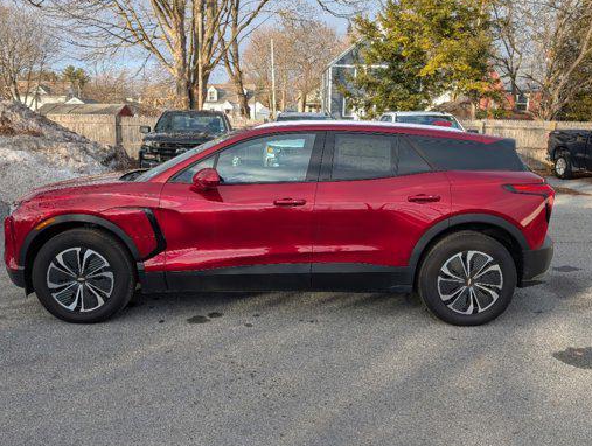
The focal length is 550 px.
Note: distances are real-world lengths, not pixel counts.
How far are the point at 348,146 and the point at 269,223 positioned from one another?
3.01 ft

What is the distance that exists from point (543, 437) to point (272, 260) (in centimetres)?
227

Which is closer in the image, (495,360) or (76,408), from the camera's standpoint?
(76,408)

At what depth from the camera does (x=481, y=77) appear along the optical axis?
19546 millimetres

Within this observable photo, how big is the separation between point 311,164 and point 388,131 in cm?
71

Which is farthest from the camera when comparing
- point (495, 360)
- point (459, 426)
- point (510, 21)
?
point (510, 21)

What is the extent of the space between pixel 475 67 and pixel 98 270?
57.5 feet

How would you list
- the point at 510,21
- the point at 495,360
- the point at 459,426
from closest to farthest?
the point at 459,426, the point at 495,360, the point at 510,21

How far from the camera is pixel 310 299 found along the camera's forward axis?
5.20 m

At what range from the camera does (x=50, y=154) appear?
1259 centimetres

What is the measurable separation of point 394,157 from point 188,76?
1949 centimetres

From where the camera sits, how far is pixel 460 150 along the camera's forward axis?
15.1 feet

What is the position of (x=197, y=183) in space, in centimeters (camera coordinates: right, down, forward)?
(-78, -31, 436)

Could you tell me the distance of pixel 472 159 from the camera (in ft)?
15.1

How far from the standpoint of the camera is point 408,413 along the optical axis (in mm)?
3266

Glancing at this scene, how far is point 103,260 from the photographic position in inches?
175

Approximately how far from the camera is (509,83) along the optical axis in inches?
853

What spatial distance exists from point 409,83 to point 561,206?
11.6m

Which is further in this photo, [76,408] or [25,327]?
[25,327]

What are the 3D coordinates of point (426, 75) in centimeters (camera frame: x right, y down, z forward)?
(496, -561, 2088)

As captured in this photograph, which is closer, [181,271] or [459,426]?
[459,426]

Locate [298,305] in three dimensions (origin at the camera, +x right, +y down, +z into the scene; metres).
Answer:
(0.02, 0.75, 5.06)

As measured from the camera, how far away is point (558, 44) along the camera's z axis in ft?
65.3
